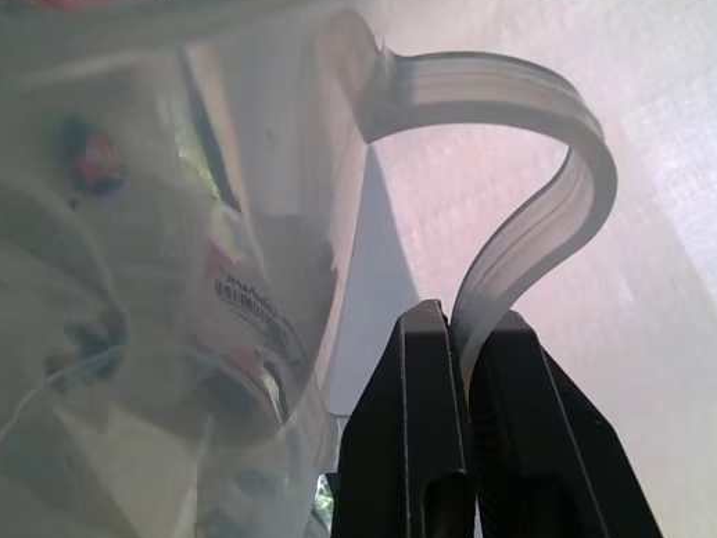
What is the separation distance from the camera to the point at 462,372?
3.04 inches

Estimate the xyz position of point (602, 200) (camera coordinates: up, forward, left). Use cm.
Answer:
(0.9, 7.4, -3.3)

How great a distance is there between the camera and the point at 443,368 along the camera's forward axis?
72 millimetres

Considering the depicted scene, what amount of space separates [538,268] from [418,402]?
2.7 cm

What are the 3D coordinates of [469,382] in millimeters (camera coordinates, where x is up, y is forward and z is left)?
(-16, 77, -16)

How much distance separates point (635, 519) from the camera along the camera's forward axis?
0.058 metres

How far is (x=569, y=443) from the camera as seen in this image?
0.208 ft

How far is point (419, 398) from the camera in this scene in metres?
0.068

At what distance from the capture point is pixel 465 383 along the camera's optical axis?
0.078 m

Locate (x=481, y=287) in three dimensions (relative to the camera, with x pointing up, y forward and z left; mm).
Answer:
(-3, 80, -18)

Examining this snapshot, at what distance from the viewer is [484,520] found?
69 millimetres

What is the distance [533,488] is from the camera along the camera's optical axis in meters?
0.060

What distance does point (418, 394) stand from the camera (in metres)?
0.069
